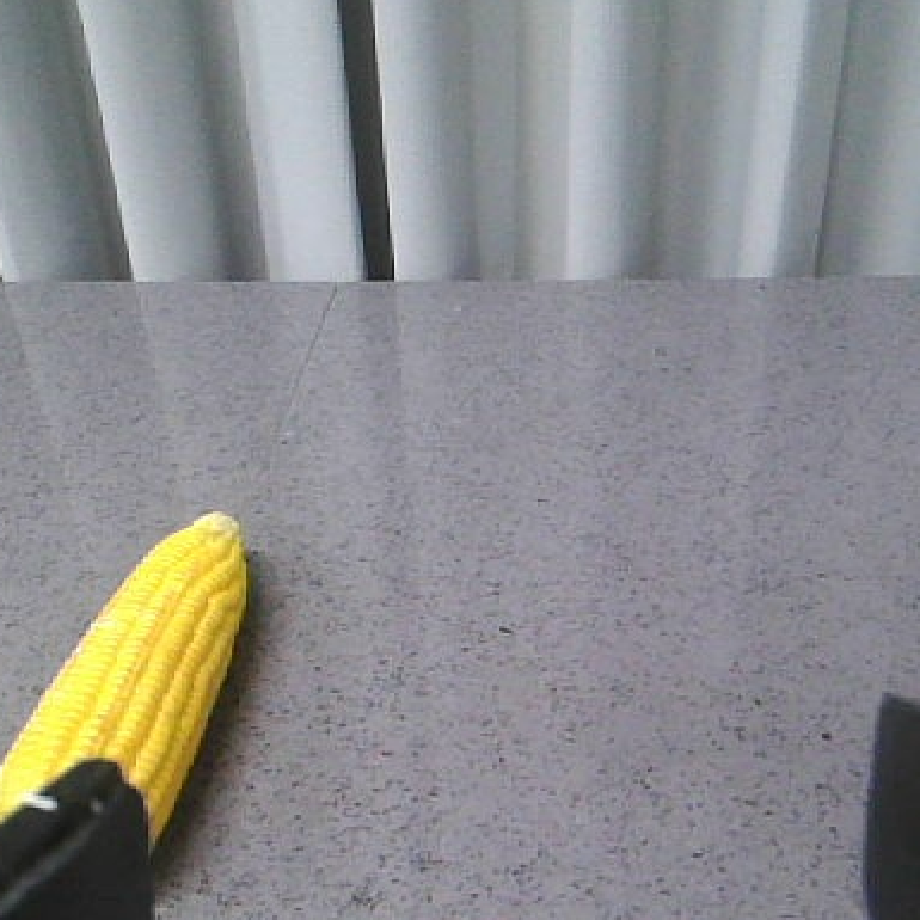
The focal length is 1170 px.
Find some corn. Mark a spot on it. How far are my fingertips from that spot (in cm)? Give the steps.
Where the fingertips would meet: at (522, 835), depth ≈ 11.7 cm
Corn: at (130, 701), depth ≈ 36.4 cm
Forward = object depth - fingertip depth = 36.4 - 11.7 = 24.7 cm
Right of the fingertips ≈ -11.5 cm
Down from the fingertips ≈ 2.6 cm
Straight-line distance = √(forward² + right² + down²) = √(24.7² + (-11.5)² + 2.6²) = 27.4 cm
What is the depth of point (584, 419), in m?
0.605
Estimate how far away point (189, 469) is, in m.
0.570
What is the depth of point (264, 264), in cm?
79.3
